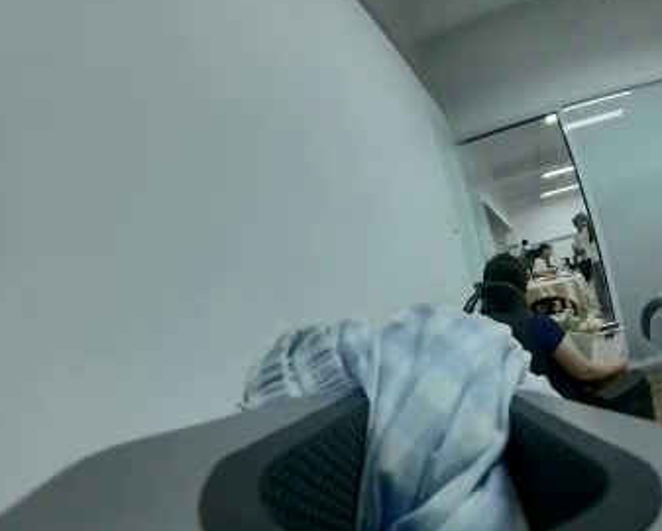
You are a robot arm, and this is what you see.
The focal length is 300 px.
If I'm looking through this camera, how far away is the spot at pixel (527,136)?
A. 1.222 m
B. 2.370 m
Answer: B
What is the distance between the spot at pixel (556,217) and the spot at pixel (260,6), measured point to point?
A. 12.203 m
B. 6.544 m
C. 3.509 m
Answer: C
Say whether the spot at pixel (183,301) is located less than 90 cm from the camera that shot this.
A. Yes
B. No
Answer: A
